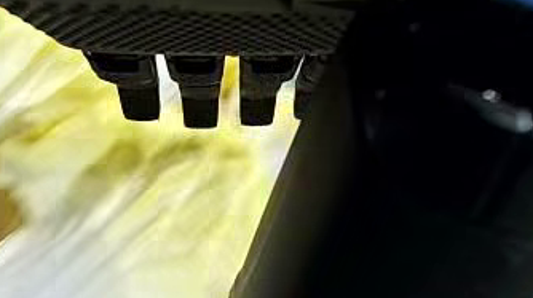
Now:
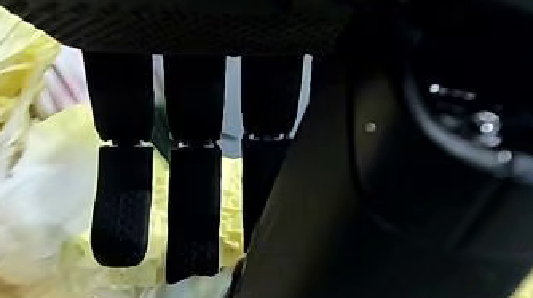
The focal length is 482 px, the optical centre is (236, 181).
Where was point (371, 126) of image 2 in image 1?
on the gripper
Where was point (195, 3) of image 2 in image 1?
on the gripper
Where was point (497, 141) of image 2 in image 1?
on the gripper
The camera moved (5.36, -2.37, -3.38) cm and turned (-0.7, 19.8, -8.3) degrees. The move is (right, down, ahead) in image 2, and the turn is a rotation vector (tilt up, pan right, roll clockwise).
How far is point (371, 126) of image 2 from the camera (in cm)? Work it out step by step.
In image 1: it moves with the camera, so can't triangulate
Depth ≈ 5.0 cm
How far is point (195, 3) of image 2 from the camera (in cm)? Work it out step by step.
In image 1: it moves with the camera, so can't triangulate
Depth ≈ 6.4 cm
